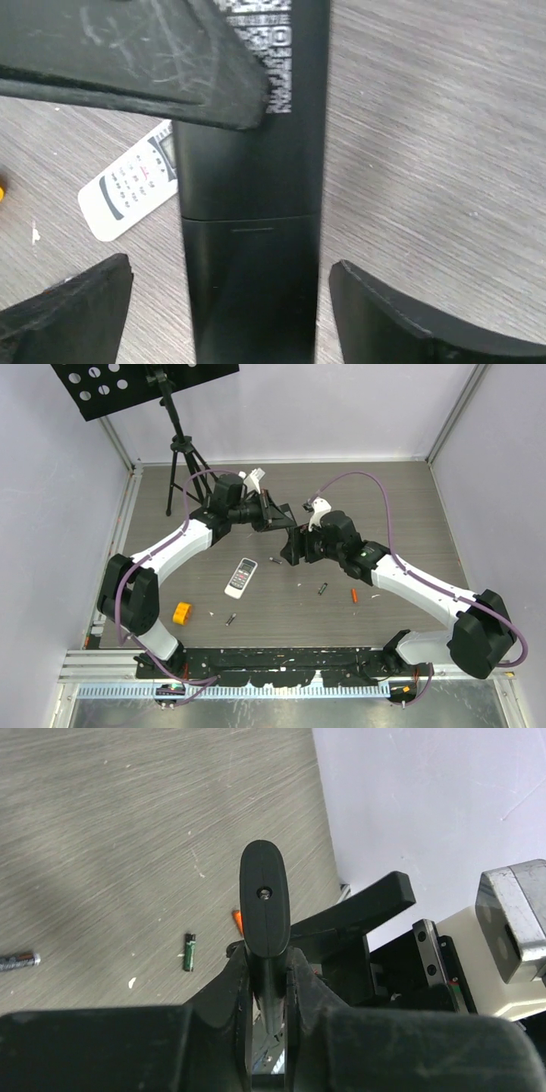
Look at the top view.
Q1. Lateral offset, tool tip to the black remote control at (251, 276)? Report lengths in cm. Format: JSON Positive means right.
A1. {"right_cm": 0.7}

